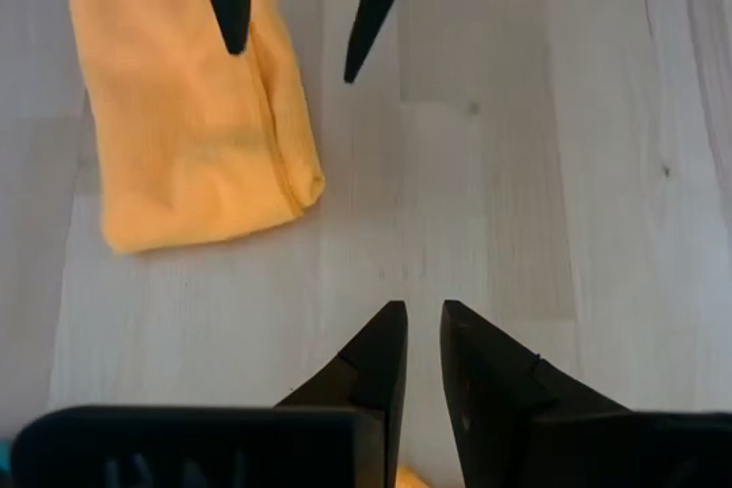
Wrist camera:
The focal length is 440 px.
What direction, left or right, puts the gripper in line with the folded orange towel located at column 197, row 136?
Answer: With the gripper as reference, the folded orange towel located at column 197, row 136 sits to the left.
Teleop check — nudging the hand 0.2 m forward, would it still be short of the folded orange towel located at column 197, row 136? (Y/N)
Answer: N.
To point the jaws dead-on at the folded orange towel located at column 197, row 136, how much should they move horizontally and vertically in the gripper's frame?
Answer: To line the gripper up with the folded orange towel located at column 197, row 136 in its own frame, it should move 0.110 m to the left and 0.032 m up.
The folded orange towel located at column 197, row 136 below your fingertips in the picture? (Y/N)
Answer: N.
